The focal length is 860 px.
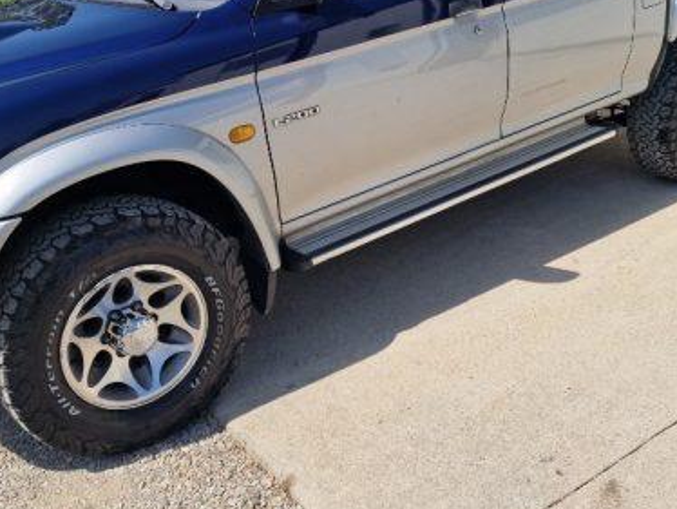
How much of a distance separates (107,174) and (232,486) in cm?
106

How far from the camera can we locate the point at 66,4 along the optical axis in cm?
329

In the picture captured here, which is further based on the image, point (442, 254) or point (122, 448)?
point (442, 254)

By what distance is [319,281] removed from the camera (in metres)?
3.97

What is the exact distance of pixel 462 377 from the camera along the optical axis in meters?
3.18

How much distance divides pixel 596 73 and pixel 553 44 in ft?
1.29

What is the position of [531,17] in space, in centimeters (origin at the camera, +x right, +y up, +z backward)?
(80, 99, -358)

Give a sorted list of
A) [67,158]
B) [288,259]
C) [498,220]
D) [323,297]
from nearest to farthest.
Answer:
[67,158], [288,259], [323,297], [498,220]

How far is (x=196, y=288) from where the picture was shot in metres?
2.83

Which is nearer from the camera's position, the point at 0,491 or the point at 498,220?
the point at 0,491

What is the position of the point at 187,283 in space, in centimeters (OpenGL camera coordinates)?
(-49, -9, -281)

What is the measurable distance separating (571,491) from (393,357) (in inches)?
36.1

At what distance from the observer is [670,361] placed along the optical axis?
320 cm

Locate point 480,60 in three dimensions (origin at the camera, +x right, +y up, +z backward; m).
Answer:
(0.57, 0.77, -3.43)

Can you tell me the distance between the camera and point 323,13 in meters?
2.93

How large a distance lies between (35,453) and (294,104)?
58.0 inches

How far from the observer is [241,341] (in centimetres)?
303

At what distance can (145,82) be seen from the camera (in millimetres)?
2607

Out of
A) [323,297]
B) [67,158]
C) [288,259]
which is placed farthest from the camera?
[323,297]

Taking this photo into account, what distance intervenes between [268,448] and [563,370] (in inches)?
43.9

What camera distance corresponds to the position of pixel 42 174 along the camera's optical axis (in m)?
2.42

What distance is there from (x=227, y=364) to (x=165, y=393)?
0.25m

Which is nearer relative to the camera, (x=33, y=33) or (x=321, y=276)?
(x=33, y=33)
